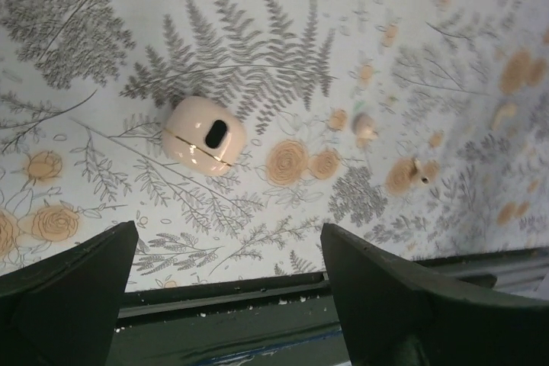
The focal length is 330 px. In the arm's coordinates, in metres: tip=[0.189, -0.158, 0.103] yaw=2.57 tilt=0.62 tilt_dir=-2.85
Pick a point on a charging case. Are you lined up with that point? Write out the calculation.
Charging case: pixel (204, 133)
Spot straight below the gripper: (170, 162)
Offset right in the image ≈ 0.017 m
Offset up in the image ≈ 0.025 m
Image right, in the arm's axes = (cos(yaw), sin(yaw)) = (cos(2.57), sin(2.57)) = (-0.841, 0.541)
Image up, in the arm's axes = (-sin(yaw), cos(yaw)) = (-0.541, -0.841)
Move = offset right · image right + offset up · image up = 0.017 · (-0.841, 0.541) + 0.025 · (-0.541, -0.841) = (-0.028, -0.012) m
Goal = tip + move = (0.189, -0.158) + (-0.028, -0.012) = (0.161, -0.170) m
Distance to move = √((-0.028)² + (-0.012)²) = 0.030 m
Lined up (within 0.02 m)? 0.030 ≥ 0.02, so no
